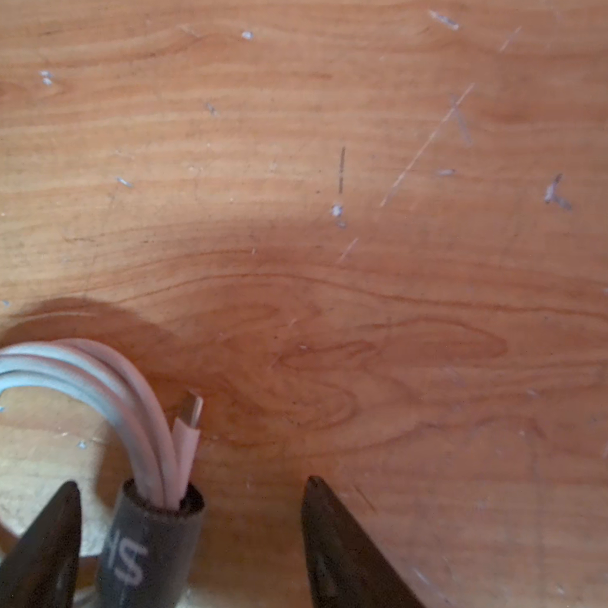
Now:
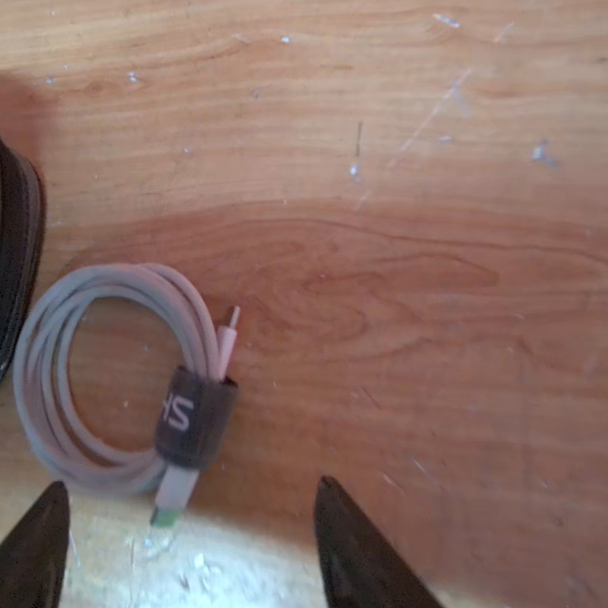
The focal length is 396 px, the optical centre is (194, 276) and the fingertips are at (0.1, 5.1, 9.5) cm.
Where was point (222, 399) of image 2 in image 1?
[184, 533]
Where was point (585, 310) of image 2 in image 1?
[603, 384]
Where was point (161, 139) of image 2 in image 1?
[89, 165]
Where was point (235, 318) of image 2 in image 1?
[196, 413]
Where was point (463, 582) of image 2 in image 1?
out of view
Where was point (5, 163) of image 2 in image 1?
out of view
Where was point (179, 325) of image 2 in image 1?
[123, 427]
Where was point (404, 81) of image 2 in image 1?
[394, 97]
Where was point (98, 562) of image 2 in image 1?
out of view
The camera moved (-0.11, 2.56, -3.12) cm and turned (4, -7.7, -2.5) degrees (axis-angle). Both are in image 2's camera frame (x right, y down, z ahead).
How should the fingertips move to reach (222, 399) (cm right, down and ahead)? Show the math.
Same point in image 1: (184, 533)
Lens distortion: small
Without the rotation = (184, 533) rotated by (-4, 7.7, 2.5) degrees = (226, 576)
Shift in y = 576 − 399 = 177 px
Pixels from centre = 576 − 276 = 300 px
Depth = (focal length × move down − pixels from centre × move ahead) ÷ shift = (396 × 2.56 − 300 × (-3.12)) ÷ 177 = (1013.76 − (-936)) ÷ 177 = 1949.76 ÷ 177 = 11.0 cm
Right of the camera ≈ 0.8 cm
Down from the camera ≈ 3.2 cm
Offset = (right, down, depth) − fingertips = (0.8, 3.2, 11.0) − (0.1, 5.1, 9.5) = (0.7, -1.9, 1.5) cm
Between the fingers? no
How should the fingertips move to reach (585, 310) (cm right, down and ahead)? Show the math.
Same point in image 1: (603, 384)
Lens distortion: small
Without the rotation = (603, 384) rotated by (-4, 7.7, 2.5) degrees = (738, 459)
Shift in x = 738 − 585 = 153 px
Pixels from centre = 738 − 194 = 544 px
Depth = (focal length × move right − pixels from centre × move ahead) ÷ shift = (396 × (-0.11) − 544 × (-3.12)) ÷ 153 = (-43.56 − (-1697.28)) ÷ 153 = 1653.72 ÷ 153 = 10.8 cm
Right of the camera = (x − centre x) × depth ÷ focal length = (585 − 194) × 10.8 ÷ 396 = 10.7 cm
Down from the camera = (y − centre y) × depth ÷ focal length = (310 − 276) × 10.8 ÷ 396 = 0.9 cm
Offset = (right, down, depth) − fingertips = (10.7, 0.9, 10.8) − (0.1, 5.1, 9.5) = (10.6, -4.2, 1.3) cm
Between the fingers? no
